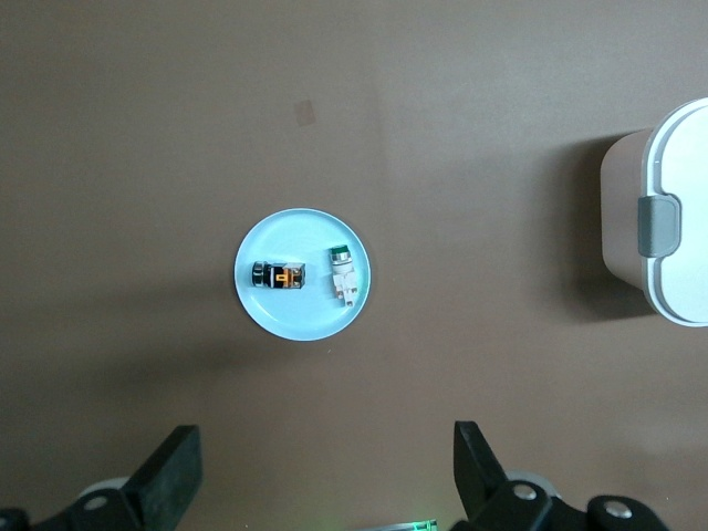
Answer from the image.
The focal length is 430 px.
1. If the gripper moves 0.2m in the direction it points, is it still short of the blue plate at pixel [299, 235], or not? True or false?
True
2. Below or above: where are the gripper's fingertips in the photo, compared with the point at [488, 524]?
Above
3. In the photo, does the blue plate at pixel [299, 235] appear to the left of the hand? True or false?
True
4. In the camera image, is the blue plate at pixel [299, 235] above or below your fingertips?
Above
